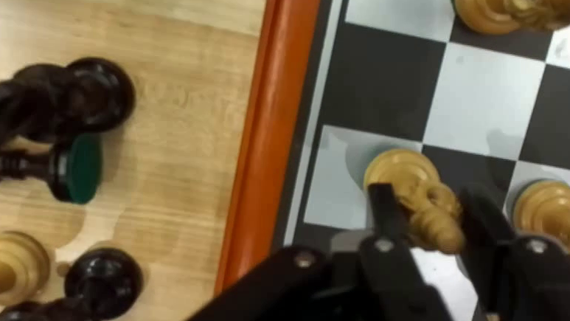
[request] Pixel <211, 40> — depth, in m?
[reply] I'd say 0.223 m.
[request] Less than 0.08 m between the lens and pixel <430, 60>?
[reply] No.
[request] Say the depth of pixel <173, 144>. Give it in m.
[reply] Approximately 0.233 m.
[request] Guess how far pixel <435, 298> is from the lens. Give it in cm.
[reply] It's roughly 9.7 cm from the lens.
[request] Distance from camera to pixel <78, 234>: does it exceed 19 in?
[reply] No.
